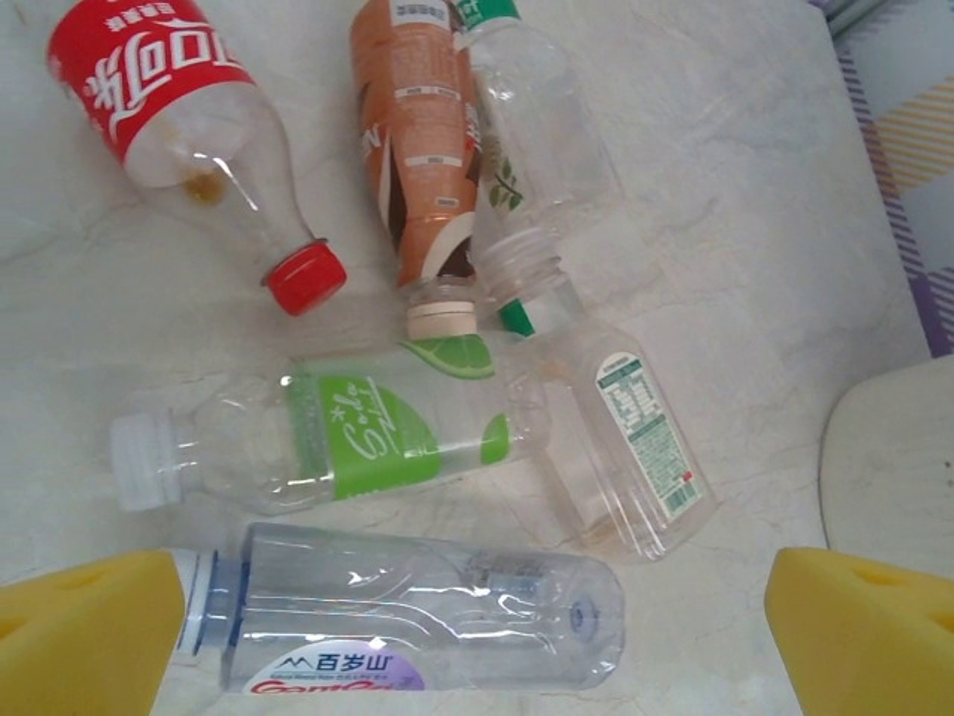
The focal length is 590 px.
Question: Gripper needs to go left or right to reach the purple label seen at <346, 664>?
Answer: Looks like left.

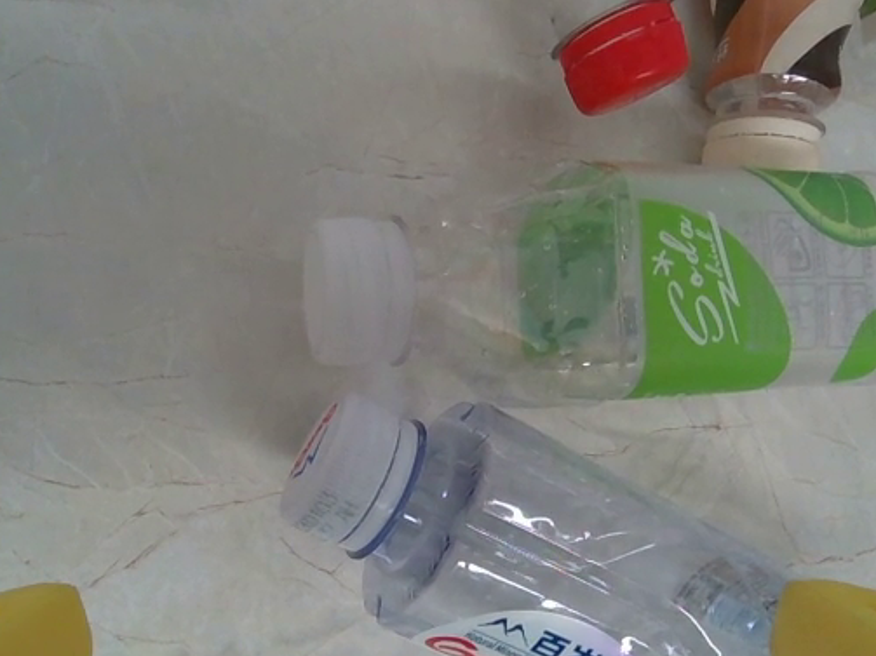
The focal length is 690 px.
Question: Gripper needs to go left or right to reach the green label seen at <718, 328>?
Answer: Looks like right.

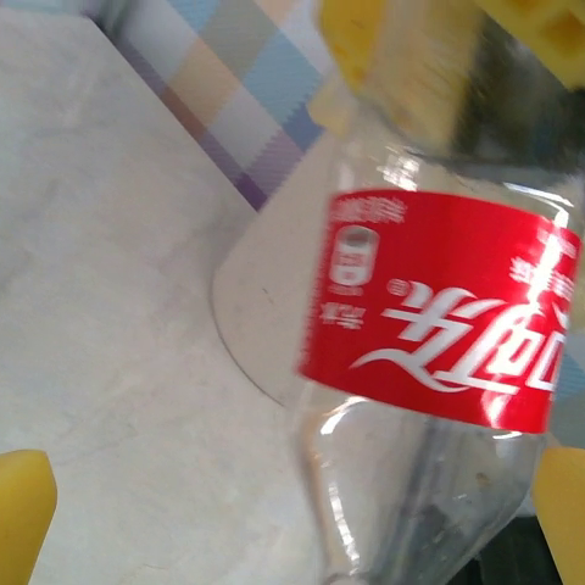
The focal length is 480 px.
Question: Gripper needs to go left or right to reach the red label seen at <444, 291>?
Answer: Looks like right.

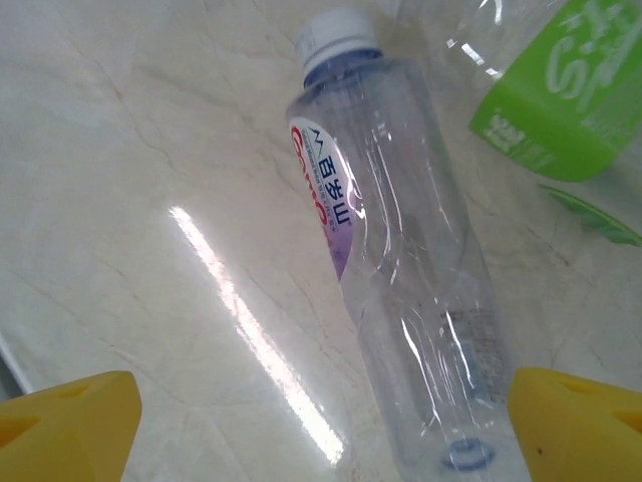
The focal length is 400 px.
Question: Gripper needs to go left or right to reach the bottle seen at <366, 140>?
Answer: Looks like right.

